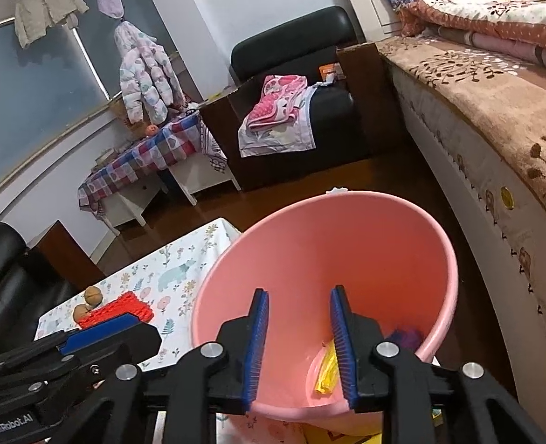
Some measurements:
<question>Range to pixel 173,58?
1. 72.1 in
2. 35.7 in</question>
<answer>1</answer>
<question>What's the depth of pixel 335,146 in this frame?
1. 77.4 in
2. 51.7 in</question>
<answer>2</answer>
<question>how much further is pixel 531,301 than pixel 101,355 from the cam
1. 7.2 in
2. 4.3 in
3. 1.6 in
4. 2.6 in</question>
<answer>1</answer>
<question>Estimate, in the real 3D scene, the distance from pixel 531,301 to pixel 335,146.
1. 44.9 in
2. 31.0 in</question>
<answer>1</answer>
